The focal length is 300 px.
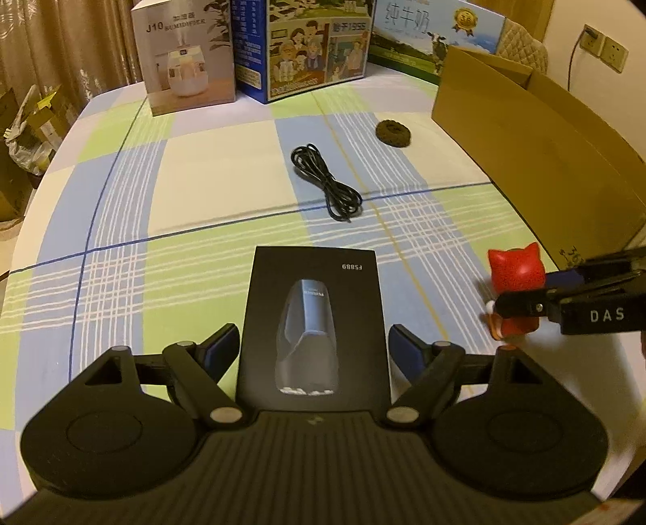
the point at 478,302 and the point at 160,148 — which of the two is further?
the point at 160,148

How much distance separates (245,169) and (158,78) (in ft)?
0.71

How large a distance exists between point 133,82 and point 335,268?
148.2 centimetres

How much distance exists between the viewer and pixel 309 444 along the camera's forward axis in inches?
2.03

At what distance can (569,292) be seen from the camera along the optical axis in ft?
0.40

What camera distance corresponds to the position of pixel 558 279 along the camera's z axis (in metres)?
0.18

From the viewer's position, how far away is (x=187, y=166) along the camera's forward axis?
30.4 centimetres

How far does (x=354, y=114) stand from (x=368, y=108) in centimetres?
3.5

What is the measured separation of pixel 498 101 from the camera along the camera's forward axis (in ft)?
0.88

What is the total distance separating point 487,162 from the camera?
0.32 metres

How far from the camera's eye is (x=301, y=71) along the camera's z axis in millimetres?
390

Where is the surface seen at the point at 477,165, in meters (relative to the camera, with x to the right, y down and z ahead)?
(0.213, -0.119, 0.344)

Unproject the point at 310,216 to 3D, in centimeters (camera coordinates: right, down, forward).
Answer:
(-0.4, -3.6, 27.0)

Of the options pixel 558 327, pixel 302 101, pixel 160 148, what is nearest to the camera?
pixel 558 327

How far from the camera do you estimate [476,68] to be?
28.0cm

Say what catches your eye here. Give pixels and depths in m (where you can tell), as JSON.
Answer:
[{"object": "brown ring", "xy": [393, 133]}, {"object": "worktop", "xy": [210, 190], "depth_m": 0.283}, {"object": "coiled black cable", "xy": [325, 181]}, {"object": "flat black box", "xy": [315, 319], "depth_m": 0.131}]

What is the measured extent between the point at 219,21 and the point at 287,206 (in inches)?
10.85

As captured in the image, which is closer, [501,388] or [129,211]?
[501,388]
